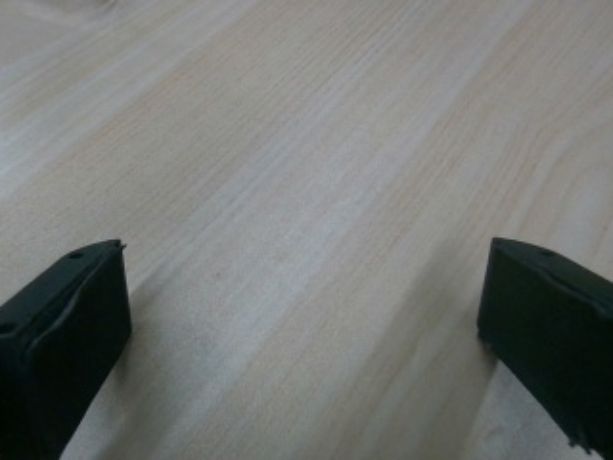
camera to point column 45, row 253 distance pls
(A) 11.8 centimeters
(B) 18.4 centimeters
(A)
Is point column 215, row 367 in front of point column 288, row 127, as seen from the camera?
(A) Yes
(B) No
(A)
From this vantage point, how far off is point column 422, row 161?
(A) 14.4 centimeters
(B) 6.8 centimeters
(A)
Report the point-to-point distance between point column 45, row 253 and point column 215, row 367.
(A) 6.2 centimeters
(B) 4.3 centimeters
(A)
